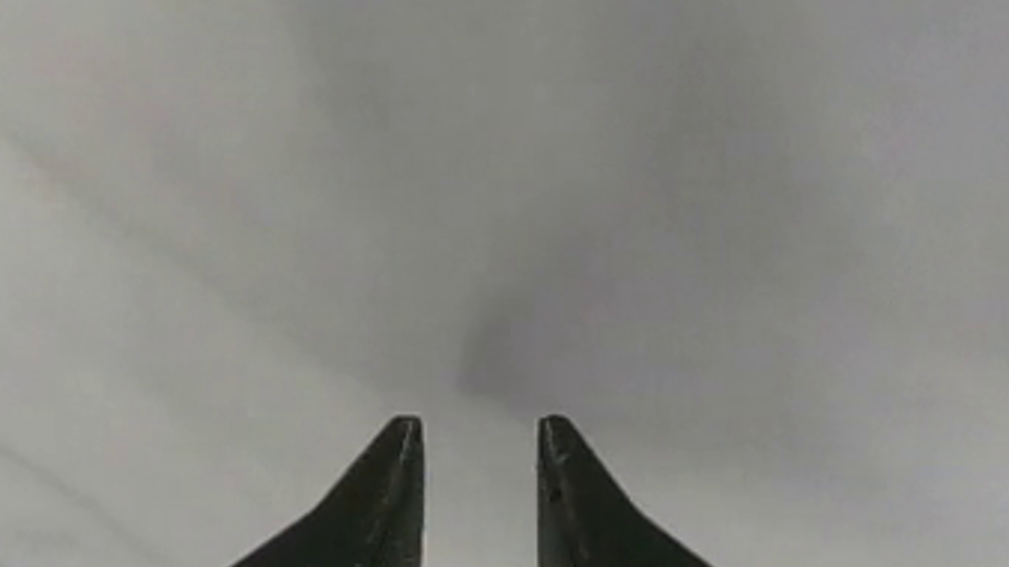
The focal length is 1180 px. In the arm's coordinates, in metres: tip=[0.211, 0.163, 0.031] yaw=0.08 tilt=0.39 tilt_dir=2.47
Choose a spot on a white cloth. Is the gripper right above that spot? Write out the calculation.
White cloth: at (822, 28)
Spot straight below the gripper: (520, 341)
Error right in the picture ~ 0.034 m
Error up in the picture ~ 0.051 m
Picture right, in the arm's axes = (cos(yaw), sin(yaw)) = (cos(0.08), sin(0.08)) = (0.997, 0.080)
Picture up, in the arm's axes = (-sin(yaw), cos(yaw)) = (-0.080, 0.997)
Move = error right * picture right + error up * picture up = 0.034 * (0.997, 0.080) + 0.051 * (-0.080, 0.997) = (0.030, 0.054) m
New position = tip + move = (0.211, 0.163) + (0.030, 0.054) = (0.241, 0.217) m
Length of the move = sqrt(0.030**2 + 0.054**2) = 0.062 m
Lined up (within 0.02 m)? 0.062 >= 0.02, so no
